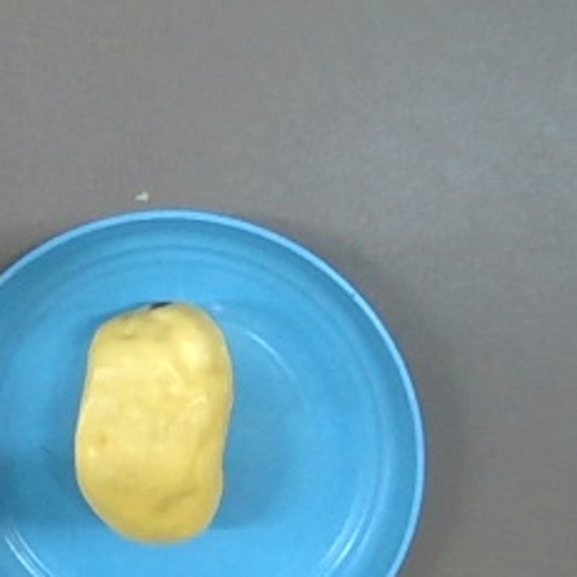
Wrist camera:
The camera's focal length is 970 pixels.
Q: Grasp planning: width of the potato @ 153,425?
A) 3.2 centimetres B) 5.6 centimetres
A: B)
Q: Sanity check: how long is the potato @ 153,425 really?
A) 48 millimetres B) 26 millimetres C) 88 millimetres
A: C)
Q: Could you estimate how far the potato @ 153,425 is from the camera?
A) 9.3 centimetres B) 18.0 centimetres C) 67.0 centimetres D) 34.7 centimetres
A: D)
